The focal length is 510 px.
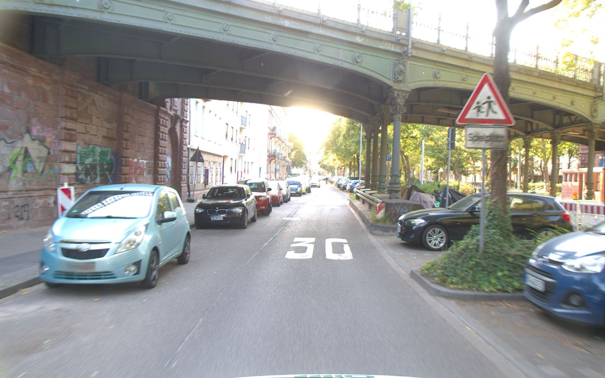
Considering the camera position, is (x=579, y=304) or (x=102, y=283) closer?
(x=579, y=304)

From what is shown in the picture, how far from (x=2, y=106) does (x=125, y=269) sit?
7.61 m

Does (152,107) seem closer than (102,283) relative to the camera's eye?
No

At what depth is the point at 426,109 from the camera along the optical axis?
2865cm

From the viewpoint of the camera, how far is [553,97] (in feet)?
77.7

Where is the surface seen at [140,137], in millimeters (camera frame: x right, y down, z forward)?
(-6962, -1911, 21242)

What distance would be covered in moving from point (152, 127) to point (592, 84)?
2147 centimetres

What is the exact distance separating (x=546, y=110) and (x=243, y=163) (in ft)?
113

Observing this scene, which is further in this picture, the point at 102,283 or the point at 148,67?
the point at 148,67

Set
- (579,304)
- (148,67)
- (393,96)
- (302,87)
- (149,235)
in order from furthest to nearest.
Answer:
1. (302,87)
2. (148,67)
3. (393,96)
4. (149,235)
5. (579,304)

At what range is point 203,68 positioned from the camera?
1761 centimetres

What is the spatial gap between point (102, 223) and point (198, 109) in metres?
24.9

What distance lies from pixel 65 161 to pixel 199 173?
673 inches

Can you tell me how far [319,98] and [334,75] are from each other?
3.81 metres

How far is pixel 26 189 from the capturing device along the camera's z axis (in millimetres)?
13311

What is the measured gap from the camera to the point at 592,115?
83.8ft

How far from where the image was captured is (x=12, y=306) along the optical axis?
6.58 m

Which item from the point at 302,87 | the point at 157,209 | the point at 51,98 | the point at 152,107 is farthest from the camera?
the point at 302,87

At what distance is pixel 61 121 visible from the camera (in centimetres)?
1482

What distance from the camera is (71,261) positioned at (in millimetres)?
7023

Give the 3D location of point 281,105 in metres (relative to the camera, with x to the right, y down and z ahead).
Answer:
(-1.39, -4.05, 27.08)

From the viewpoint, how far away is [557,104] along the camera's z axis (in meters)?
23.8

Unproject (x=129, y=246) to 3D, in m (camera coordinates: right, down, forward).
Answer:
(-2.61, 0.84, 7.46)
